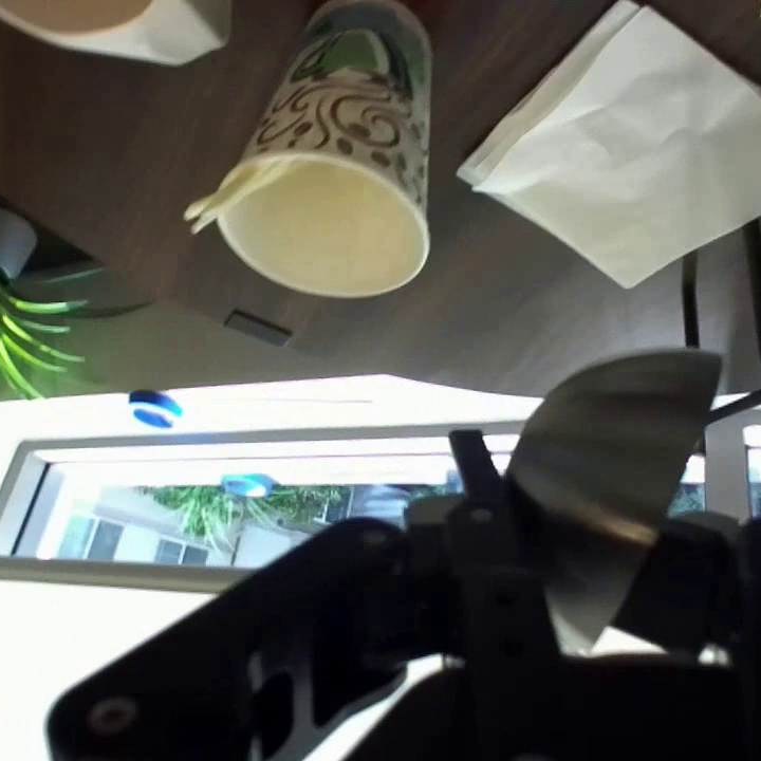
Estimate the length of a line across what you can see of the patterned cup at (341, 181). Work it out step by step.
Actual span ≈ 12.7 cm
Endpoints: (275, 282), (431, 44)
Apparent span = √((431 − 275)² + (282 − 44)²) = 285 px
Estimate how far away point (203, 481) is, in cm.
143.6
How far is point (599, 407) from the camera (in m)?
0.144
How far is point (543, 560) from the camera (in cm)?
12.8
